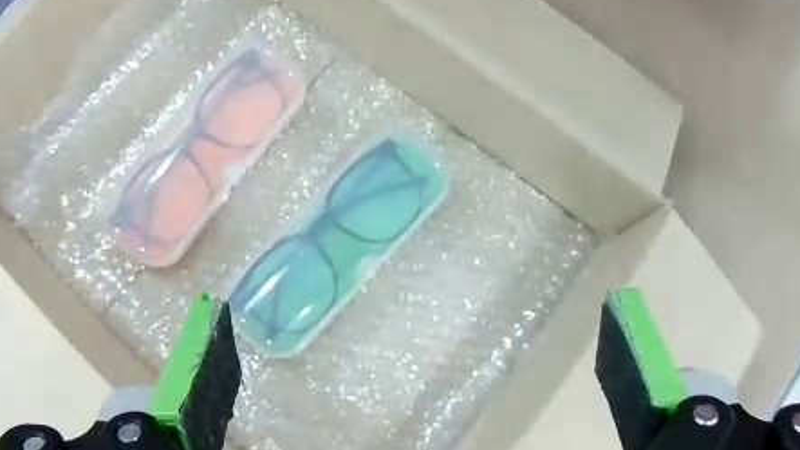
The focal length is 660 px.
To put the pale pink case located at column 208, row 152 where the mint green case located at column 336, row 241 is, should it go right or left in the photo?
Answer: Right
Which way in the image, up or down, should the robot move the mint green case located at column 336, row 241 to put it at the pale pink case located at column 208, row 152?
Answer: Up
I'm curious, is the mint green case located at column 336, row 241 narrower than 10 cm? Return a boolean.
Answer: True
